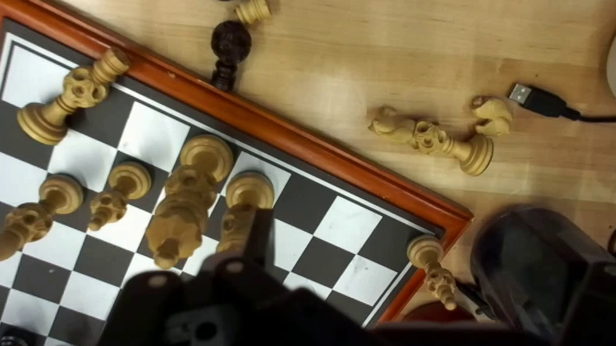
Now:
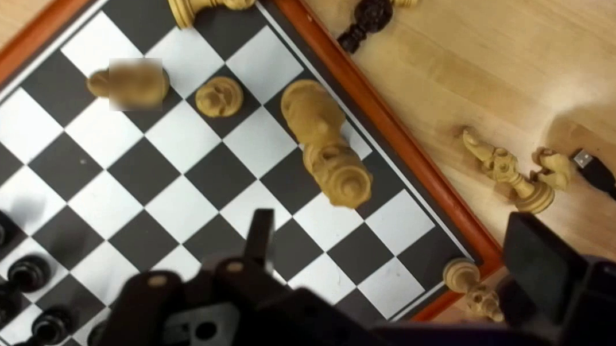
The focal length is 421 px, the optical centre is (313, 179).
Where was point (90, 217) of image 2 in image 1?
[82, 309]
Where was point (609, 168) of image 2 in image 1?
[554, 92]
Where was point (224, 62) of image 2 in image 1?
[116, 149]
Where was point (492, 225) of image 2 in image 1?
[445, 189]
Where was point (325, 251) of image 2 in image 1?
[290, 271]
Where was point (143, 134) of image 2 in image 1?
[85, 233]
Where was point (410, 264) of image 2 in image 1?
[373, 256]
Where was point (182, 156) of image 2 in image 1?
[127, 239]
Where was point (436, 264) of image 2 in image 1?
[398, 247]
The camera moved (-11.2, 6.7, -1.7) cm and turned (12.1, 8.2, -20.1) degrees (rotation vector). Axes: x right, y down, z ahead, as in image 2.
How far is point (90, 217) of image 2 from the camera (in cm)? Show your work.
In image 1: (82, 309)
Lens distortion: small
With the camera's turn undone = (82, 309) rotated by (-12.1, -8.2, 20.1) degrees = (-80, 313)
Disparity in x = -80 - 90 = -170 px
Pixels from centre = -80 - 313 = -393 px
Depth = (focal length × move right - pixels from centre × move ahead) / disparity = (421 × (-11.2) - (-393) × (-1.7)) / (-170) = (-4715.2 - 668.1) / (-170) = -5383.3 / (-170) = 31.7 cm
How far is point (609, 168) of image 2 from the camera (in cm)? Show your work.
In image 1: (554, 92)
Lens distortion: small
With the camera's turn undone = (554, 92) rotated by (-12.1, -8.2, 20.1) degrees = (479, 255)
Disparity in x = 479 - 609 = -130 px
Pixels from centre = 479 - 313 = 166 px
Depth = (focal length × move right - pixels from centre × move ahead) / disparity = (421 × (-11.2) - 166 × (-1.7)) / (-130) = (-4715.2 - (-282.2)) / (-130) = -4433 / (-130) = 34.1 cm
